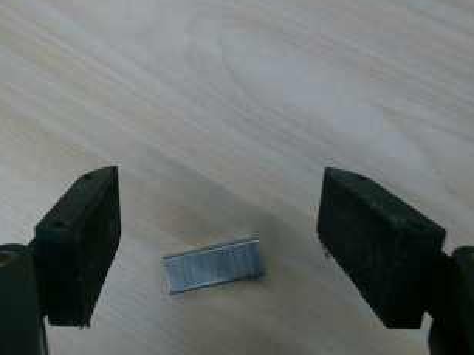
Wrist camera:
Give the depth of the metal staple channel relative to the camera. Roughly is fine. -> About 5 in.
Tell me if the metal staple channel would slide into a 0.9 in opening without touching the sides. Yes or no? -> Yes.
